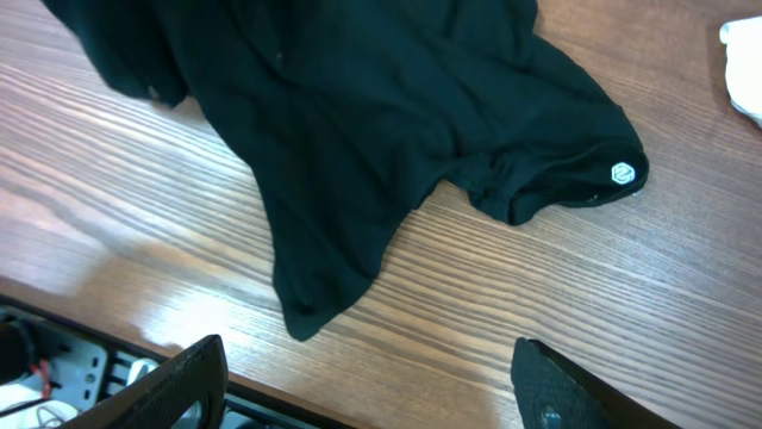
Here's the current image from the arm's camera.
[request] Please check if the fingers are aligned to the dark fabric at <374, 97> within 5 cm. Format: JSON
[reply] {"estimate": true}
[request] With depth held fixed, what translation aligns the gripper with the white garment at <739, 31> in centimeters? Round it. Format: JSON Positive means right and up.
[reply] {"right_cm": 29, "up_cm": 8}
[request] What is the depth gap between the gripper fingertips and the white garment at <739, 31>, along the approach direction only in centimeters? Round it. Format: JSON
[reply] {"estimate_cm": 28}
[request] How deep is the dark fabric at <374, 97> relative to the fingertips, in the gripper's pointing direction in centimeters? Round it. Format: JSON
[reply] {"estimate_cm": 26}
